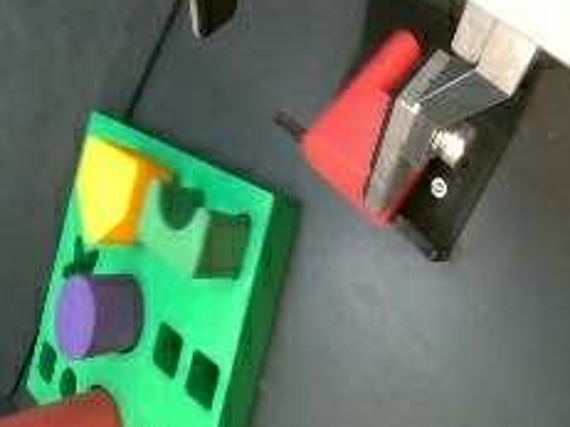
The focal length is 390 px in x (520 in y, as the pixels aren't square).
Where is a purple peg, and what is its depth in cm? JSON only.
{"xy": [97, 314], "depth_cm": 29.4}
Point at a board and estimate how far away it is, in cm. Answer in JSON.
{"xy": [243, 359], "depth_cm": 29.7}
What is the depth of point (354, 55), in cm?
32.0
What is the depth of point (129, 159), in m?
0.293
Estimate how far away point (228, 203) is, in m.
0.304
